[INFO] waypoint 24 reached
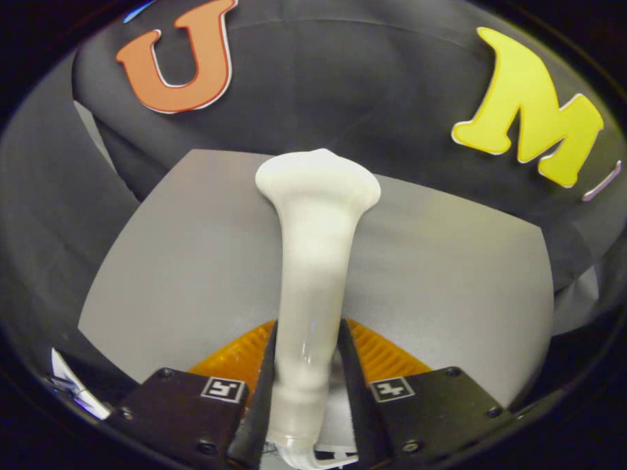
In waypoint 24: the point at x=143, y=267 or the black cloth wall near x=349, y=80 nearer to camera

The point at x=143, y=267.

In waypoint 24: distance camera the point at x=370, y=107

0.265m.

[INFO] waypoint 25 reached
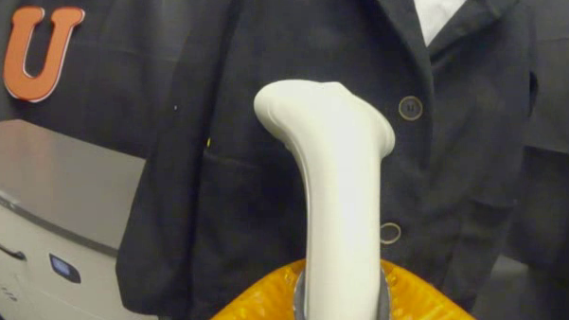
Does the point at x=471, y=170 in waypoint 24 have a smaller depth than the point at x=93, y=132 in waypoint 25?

Yes.

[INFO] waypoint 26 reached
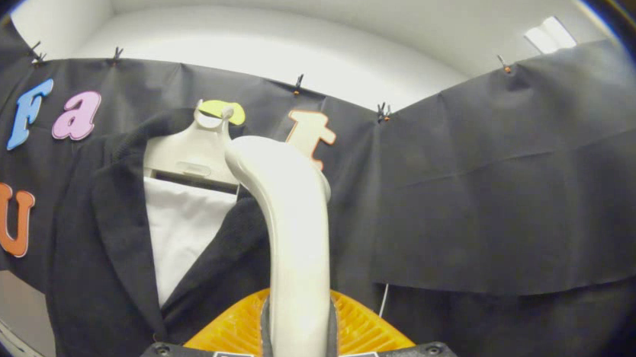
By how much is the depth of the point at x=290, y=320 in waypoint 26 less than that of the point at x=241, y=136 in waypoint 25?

0.134m.

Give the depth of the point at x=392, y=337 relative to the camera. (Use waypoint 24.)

0.115m.

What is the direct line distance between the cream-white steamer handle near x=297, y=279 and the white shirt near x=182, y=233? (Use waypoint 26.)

0.186m.

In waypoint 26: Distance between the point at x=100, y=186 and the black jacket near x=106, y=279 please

0.122m.

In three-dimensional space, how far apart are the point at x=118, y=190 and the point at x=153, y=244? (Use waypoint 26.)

0.080m.

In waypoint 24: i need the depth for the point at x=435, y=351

0.106m.

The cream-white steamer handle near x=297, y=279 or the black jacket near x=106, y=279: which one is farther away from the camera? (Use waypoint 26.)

The black jacket.

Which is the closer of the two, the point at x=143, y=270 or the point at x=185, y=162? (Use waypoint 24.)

The point at x=143, y=270.

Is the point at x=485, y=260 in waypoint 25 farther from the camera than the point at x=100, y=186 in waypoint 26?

Yes.

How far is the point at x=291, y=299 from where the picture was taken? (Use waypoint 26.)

0.102m.

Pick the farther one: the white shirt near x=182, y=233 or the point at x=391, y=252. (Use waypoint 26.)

The point at x=391, y=252.

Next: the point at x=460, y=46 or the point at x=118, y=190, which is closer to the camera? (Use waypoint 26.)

The point at x=118, y=190.

